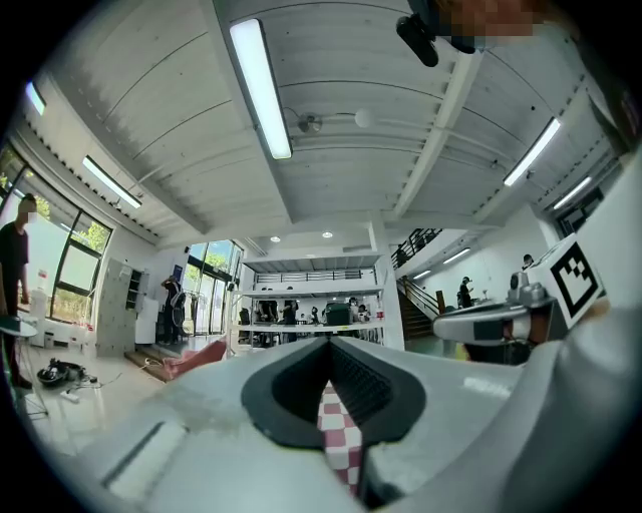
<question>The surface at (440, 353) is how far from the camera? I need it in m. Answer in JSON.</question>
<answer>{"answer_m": 2.05}</answer>
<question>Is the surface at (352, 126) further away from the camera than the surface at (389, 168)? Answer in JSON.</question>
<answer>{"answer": false}</answer>
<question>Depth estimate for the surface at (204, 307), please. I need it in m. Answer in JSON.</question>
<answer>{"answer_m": 4.43}</answer>
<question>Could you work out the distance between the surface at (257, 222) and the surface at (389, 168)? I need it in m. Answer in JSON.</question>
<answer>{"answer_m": 2.29}</answer>
